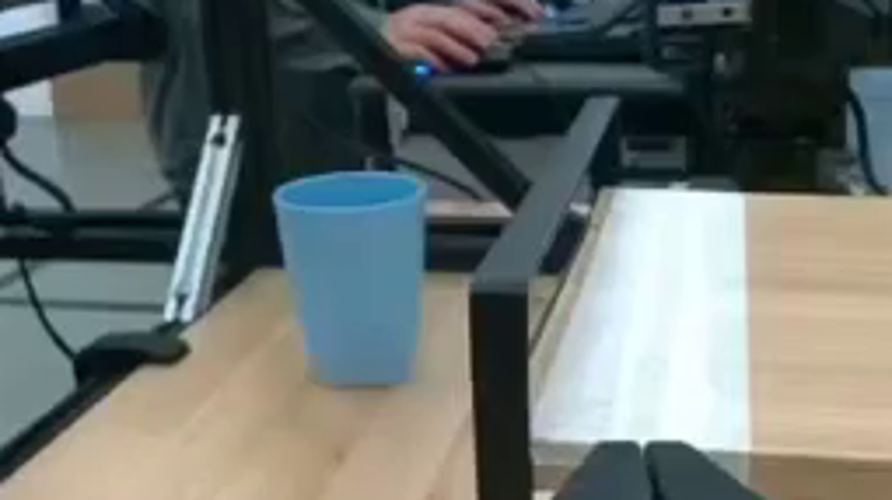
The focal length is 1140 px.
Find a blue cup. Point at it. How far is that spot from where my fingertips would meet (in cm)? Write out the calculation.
Where the fingertips would meet: pixel (656, 485), depth ~ 10.9 cm
Blue cup: pixel (351, 215), depth ~ 57.9 cm
Forward = object depth - fingertip depth = 57.9 - 10.9 = 47.0 cm
Right of the fingertips ~ -11.0 cm
Down from the fingertips ~ -5.7 cm
Distance = sqrt(forward**2 + right**2 + down**2) = sqrt(47.0**2 + (-11.0)**2 + (-5.7)**2) = 48.6 cm
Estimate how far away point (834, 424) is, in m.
0.222
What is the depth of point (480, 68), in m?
1.235
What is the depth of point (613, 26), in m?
1.296
